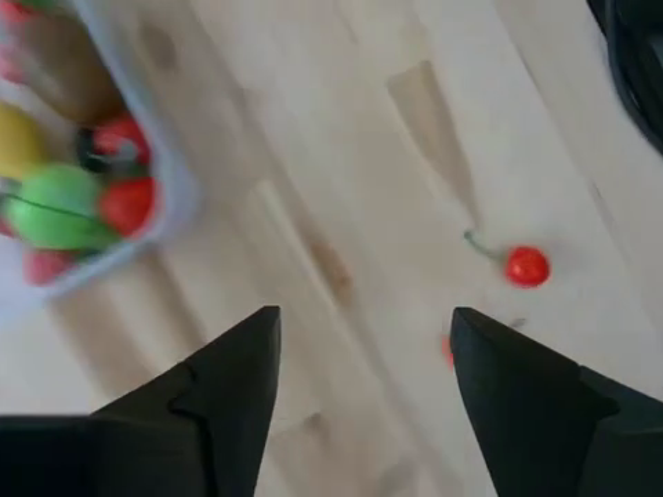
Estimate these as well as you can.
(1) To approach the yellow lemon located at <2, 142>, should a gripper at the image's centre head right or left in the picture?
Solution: Left
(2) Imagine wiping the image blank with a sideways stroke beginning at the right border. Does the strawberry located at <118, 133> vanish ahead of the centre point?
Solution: No
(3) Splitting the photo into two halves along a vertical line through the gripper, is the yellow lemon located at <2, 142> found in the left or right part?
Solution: Left
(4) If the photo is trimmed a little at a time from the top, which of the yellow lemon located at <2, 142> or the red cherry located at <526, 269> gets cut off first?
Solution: The yellow lemon
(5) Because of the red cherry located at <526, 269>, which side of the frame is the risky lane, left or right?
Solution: Right
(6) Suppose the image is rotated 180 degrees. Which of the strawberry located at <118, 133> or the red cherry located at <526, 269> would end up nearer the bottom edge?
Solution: The strawberry
